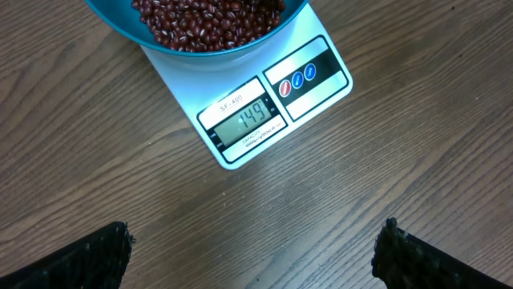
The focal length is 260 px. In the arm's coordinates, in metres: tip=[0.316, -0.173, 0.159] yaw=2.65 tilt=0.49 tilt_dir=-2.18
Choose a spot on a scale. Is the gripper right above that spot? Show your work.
Scale: pixel (248, 97)
Where the gripper would land: (246, 183)
Error right in the picture ≈ 0.002 m
Error up in the picture ≈ 0.081 m
Picture right, in the arm's axes = (cos(yaw), sin(yaw)) = (cos(2.65), sin(2.65)) = (-0.882, 0.472)
Picture up, in the arm's axes = (-sin(yaw), cos(yaw)) = (-0.472, -0.882)
Move = error right · picture right + error up · picture up = 0.002 · (-0.882, 0.472) + 0.081 · (-0.472, -0.882) = (-0.040, -0.070) m
Goal = tip + move = (0.316, -0.173) + (-0.040, -0.070) = (0.276, -0.243) m
Length of the move = √((-0.040)² + (-0.070)²) = 0.081 m
Lined up (within 0.02 m)? 0.081 ≥ 0.02, so no
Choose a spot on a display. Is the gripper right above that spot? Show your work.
Display: pixel (253, 115)
Where the gripper would land: (246, 183)
Error right in the picture ≈ 0.007 m
Error up in the picture ≈ 0.066 m
Picture right, in the arm's axes = (cos(yaw), sin(yaw)) = (cos(2.65), sin(2.65)) = (-0.882, 0.472)
Picture up, in the arm's axes = (-sin(yaw), cos(yaw)) = (-0.472, -0.882)
Move = error right · picture right + error up · picture up = 0.007 · (-0.882, 0.472) + 0.066 · (-0.472, -0.882) = (-0.037, -0.055) m
Goal = tip + move = (0.316, -0.173) + (-0.037, -0.055) = (0.279, -0.228) m
Length of the move = √((-0.037)² + (-0.055)²) = 0.066 m
Lined up (within 0.02 m)? 0.066 ≥ 0.02, so no
